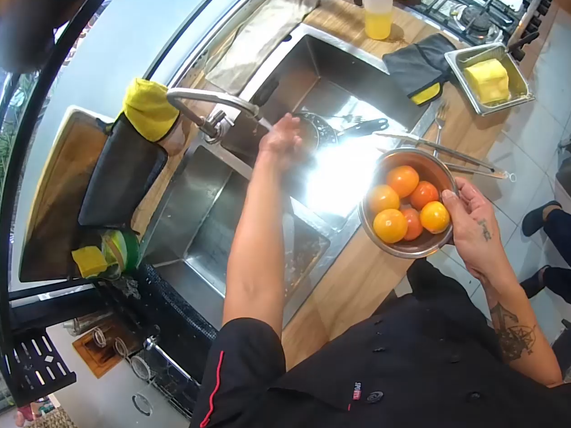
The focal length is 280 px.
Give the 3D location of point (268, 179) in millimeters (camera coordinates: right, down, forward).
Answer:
(-32, -63, 516)

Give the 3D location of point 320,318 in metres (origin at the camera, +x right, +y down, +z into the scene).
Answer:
(0.071, 0.225, 0.568)

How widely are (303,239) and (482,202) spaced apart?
0.530 m

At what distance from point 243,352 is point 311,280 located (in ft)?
1.016

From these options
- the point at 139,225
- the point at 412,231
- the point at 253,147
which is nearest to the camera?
the point at 412,231

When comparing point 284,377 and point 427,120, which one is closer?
point 284,377

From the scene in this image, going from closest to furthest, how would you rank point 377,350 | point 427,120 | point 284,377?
point 284,377
point 377,350
point 427,120

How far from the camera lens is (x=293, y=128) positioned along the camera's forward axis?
0.596 metres

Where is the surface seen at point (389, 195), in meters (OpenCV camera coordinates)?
(0.146, -0.028, 0.375)

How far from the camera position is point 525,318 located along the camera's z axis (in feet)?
0.824

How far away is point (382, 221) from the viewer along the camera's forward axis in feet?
1.162

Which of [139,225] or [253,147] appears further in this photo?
[139,225]

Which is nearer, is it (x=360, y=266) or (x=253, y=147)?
(x=360, y=266)

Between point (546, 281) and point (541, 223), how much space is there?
0.351 meters

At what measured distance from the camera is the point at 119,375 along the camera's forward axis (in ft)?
1.897

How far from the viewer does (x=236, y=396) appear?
0.749 feet

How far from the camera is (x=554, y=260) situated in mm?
1052

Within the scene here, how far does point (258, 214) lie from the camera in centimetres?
47.0

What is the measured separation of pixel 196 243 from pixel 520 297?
87.3 centimetres

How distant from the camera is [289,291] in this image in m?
0.789

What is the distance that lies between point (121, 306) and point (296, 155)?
664 mm

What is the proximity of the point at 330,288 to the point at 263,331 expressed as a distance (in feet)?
0.917

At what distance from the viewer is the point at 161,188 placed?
700 millimetres
